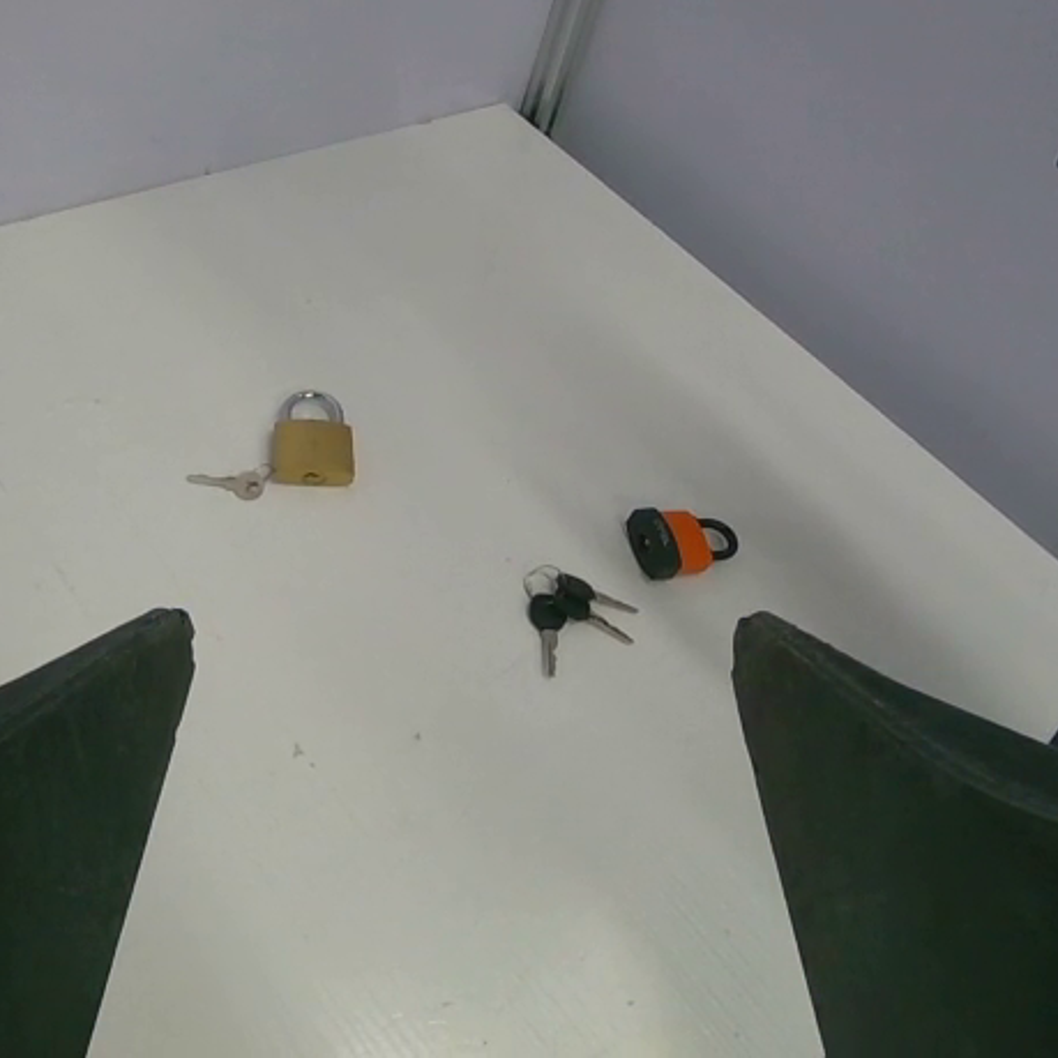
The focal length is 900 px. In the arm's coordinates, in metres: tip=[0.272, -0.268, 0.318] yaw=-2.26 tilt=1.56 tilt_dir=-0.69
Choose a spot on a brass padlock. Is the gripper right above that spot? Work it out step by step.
Brass padlock: at (307, 448)
Spot straight below the gripper: (293, 1002)
Error right in the image ≈ -0.031 m
Error up in the image ≈ 0.295 m
Image right, in the arm's axes = (cos(yaw), sin(yaw)) = (cos(-2.26), sin(-2.26)) = (-0.636, -0.772)
Image up, in the arm's axes = (-sin(yaw), cos(yaw)) = (0.772, -0.636)
Move = error right × image right + error up × image up = -0.031 × (-0.636, -0.772) + 0.295 × (0.772, -0.636) = (0.247, -0.164) m
New position = tip + move = (0.272, -0.268) + (0.247, -0.164) = (0.519, -0.432) m
Distance to move = √(0.247² + (-0.164)²) = 0.296 m
Lined up (within 0.02 m)? 0.296 ≥ 0.02, so no
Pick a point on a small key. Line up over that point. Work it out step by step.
Small key: at (545, 614)
Spot straight below the gripper: (293, 1002)
Error right in the image ≈ 0.119 m
Error up in the image ≈ 0.207 m
Image right, in the arm's axes = (cos(yaw), sin(yaw)) = (cos(-2.26), sin(-2.26)) = (-0.636, -0.772)
Image up, in the arm's axes = (-sin(yaw), cos(yaw)) = (0.772, -0.636)
Move = error right × image right + error up × image up = 0.119 × (-0.636, -0.772) + 0.207 × (0.772, -0.636) = (0.084, -0.224) m
New position = tip + move = (0.272, -0.268) + (0.084, -0.224) = (0.356, -0.492) m
Distance to move = √(0.084² + (-0.224)²) = 0.239 m
Lined up before the move (within 0.02 m)? 0.239 ≥ 0.02, so no
